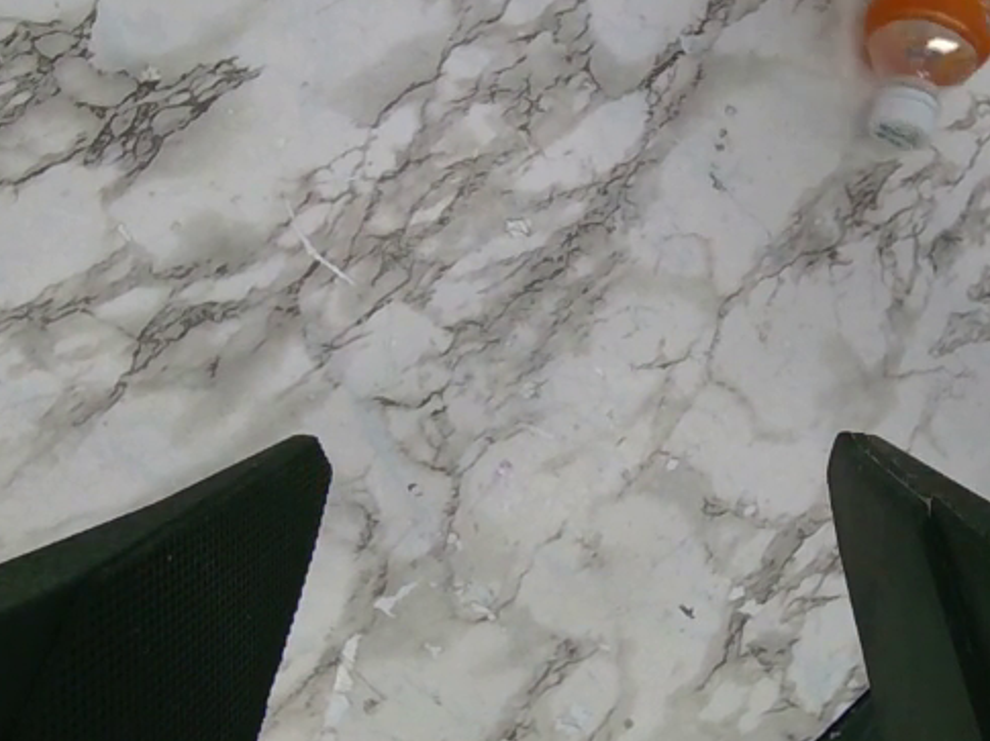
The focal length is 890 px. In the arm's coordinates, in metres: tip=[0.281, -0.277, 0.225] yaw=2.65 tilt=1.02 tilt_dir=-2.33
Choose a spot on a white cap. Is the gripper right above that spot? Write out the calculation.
White cap: pixel (907, 107)
Where the gripper would land: (380, 434)
Offset right in the picture ≈ 0.244 m
Offset up in the picture ≈ 0.158 m
Picture right, in the arm's axes = (cos(yaw), sin(yaw)) = (cos(2.65), sin(2.65)) = (-0.882, 0.472)
Picture up, in the arm's axes = (-sin(yaw), cos(yaw)) = (-0.472, -0.882)
Move = offset right * picture right + offset up * picture up = 0.244 * (-0.882, 0.472) + 0.158 * (-0.472, -0.882) = (-0.290, -0.024) m
New position = tip + move = (0.281, -0.277) + (-0.290, -0.024) = (-0.009, -0.301) m
Distance to move = sqrt((-0.290)^2 + (-0.024)^2) = 0.291 m
Lined up (within 0.02 m)? 0.291 >= 0.02, so no
